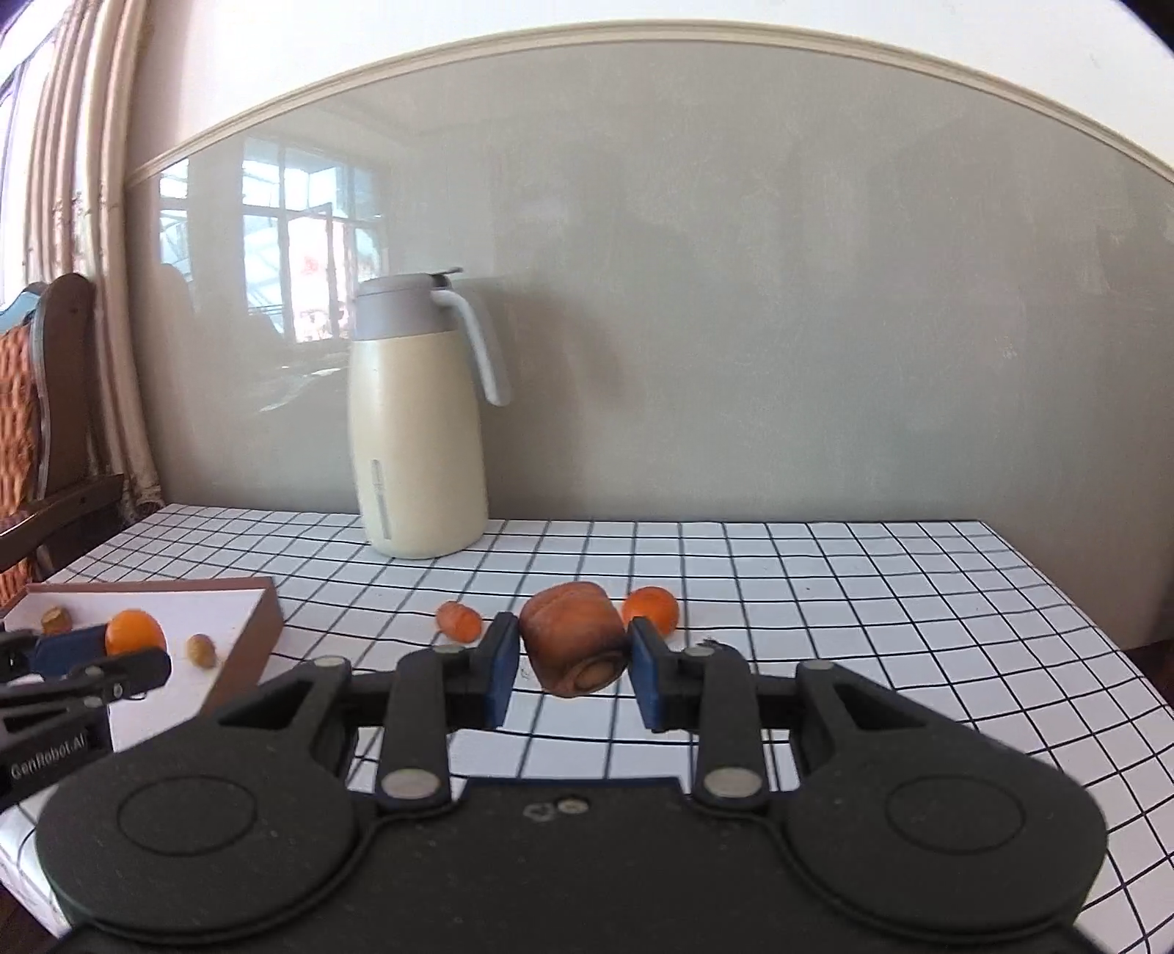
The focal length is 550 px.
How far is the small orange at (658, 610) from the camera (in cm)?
40.5
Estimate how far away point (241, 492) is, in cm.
72.6
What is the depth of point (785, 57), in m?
0.430
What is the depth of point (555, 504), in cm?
65.1
